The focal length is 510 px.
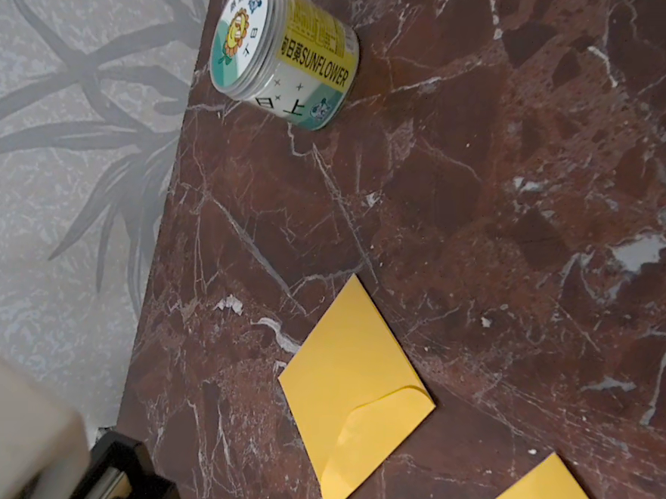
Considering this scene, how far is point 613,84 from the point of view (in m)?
0.263

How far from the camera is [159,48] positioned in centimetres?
67.3

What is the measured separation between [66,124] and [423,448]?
1.824 feet

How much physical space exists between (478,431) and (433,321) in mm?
65

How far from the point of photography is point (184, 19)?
687 millimetres

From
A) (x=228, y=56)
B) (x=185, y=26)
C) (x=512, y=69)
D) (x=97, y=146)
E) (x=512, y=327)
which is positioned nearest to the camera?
(x=512, y=327)

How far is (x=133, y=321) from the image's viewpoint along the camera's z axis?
2.280 feet

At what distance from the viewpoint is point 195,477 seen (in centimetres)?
47.6

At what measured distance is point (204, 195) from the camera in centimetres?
57.0

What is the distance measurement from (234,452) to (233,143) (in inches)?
11.45

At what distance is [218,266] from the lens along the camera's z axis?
1.689ft

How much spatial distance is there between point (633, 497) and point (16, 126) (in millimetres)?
659

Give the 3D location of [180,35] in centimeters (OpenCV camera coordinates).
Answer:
(-20.6, -26.4, 68.6)

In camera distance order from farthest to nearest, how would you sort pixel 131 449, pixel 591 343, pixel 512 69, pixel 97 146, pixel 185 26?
pixel 185 26, pixel 97 146, pixel 512 69, pixel 591 343, pixel 131 449

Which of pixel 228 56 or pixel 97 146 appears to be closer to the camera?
pixel 228 56

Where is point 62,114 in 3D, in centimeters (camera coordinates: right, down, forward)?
(-33.2, -15.2, 61.0)

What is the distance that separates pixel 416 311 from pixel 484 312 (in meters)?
0.047

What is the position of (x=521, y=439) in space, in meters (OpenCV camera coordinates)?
(0.093, 0.090, 0.257)

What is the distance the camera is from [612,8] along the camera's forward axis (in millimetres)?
271

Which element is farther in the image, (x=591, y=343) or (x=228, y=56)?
(x=228, y=56)

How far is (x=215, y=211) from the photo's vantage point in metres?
0.540

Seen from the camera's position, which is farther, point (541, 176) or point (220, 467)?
point (220, 467)

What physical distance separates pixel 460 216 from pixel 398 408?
115 mm
